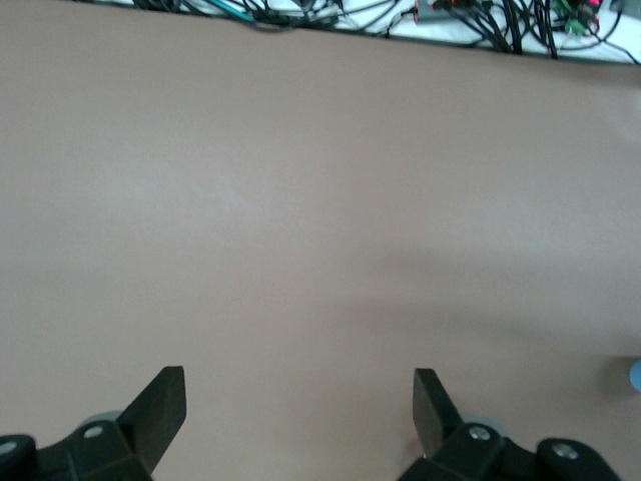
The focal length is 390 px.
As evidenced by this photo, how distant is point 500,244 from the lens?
606 mm

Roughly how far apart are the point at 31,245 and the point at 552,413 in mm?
867

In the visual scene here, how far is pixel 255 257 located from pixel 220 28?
1.169ft

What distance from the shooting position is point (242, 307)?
0.61 metres

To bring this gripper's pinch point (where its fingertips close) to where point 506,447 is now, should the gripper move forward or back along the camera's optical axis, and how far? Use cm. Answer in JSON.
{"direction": "back", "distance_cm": 6.3}

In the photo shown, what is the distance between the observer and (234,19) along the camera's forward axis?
593 mm

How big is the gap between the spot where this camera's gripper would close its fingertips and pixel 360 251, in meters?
0.45

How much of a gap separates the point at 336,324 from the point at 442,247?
0.20 meters

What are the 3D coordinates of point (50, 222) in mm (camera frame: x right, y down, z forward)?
(-428, -34, 602)

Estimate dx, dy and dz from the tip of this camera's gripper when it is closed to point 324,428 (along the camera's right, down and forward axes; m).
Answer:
(0.011, 0.230, 0.451)

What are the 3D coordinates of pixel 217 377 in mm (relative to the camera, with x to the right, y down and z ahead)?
(-167, 209, 612)

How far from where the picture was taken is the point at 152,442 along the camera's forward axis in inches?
4.82

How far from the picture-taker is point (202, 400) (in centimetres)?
61.3

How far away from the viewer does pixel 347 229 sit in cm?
60.5

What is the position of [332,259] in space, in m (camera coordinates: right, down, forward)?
(0.013, 0.022, 0.606)

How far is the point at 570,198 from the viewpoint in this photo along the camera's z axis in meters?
0.60

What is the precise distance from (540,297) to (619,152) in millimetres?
257

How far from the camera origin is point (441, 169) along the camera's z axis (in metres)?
0.60

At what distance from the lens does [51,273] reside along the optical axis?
1.985 feet

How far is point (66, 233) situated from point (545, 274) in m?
0.76

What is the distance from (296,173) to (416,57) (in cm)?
25.7

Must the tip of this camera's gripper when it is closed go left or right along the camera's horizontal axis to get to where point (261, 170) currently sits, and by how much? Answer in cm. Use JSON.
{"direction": "left", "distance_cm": 8.5}
